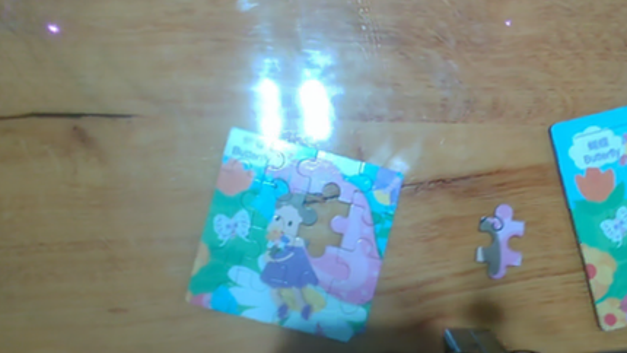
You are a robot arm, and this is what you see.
the point at (527, 118) camera distance (inches):
17.8
camera range to the point at (290, 235) (inches):
17.5
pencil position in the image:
Can't see any pencil.
puzzle pixel:
(295, 245)
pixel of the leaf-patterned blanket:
Not found.
